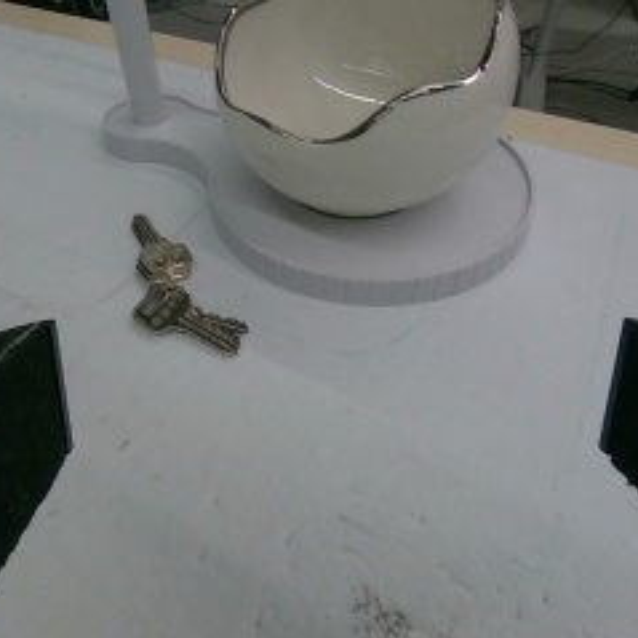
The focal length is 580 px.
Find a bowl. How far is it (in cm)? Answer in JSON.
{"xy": [369, 84], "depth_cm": 30.6}
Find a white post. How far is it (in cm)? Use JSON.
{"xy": [148, 113], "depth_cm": 34.5}
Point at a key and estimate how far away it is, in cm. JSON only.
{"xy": [164, 265], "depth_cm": 27.4}
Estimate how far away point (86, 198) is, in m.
0.322
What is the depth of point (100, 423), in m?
0.223
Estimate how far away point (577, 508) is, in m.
0.194
